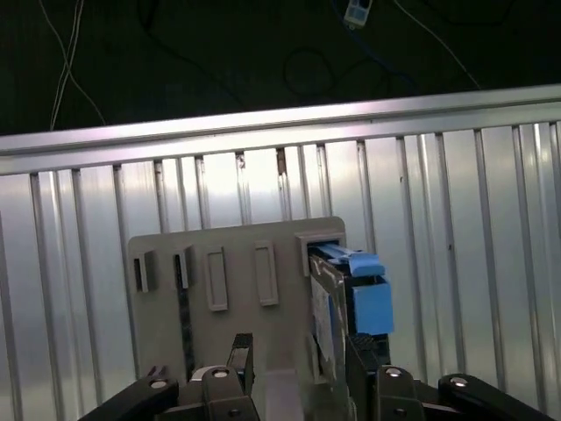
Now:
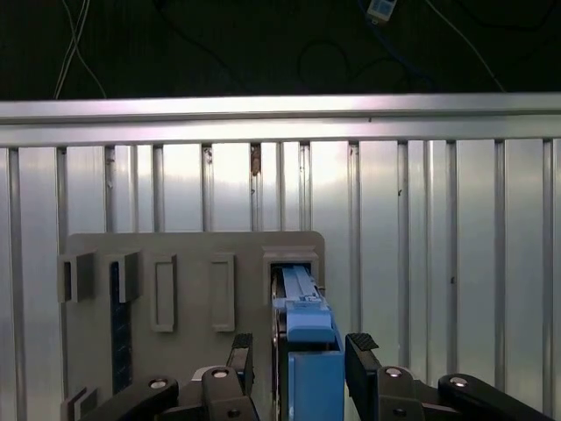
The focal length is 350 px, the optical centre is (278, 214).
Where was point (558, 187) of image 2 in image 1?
[527, 163]
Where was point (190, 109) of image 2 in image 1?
[223, 124]
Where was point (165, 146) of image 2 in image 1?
[204, 156]
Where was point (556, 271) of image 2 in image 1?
[531, 232]
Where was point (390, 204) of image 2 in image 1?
[394, 189]
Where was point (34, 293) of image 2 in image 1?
[103, 290]
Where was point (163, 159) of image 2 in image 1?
[204, 167]
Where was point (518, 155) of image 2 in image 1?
[493, 141]
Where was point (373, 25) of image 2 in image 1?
[351, 31]
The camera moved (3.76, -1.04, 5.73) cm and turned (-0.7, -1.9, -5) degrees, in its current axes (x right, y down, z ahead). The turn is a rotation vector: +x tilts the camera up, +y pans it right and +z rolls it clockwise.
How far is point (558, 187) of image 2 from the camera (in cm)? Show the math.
In image 1: (527, 163)
Lens distortion: small
Corrected for the turn = (527, 163) rotated by (0.7, 1.9, 5) degrees = (549, 180)
Shift in x = 549 - 558 = -9 px, too small to triangulate
Depth by eye ≈ 28.3 cm
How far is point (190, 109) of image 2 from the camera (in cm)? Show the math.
In image 1: (223, 124)
Lens distortion: small
Corrected for the turn = (223, 124) rotated by (0.7, 1.9, 5) degrees = (243, 116)
Shift in x = 243 - 190 = 53 px
Pixels from centre = 243 - 278 = -35 px
Depth = (focal length * move right - pixels from centre * move ahead) / shift = (350 * 3.76 - (-35) * 5.73) / 53 = (1316 - (-200.55)) / 53 = 1516.55 / 53 = 28.6 cm
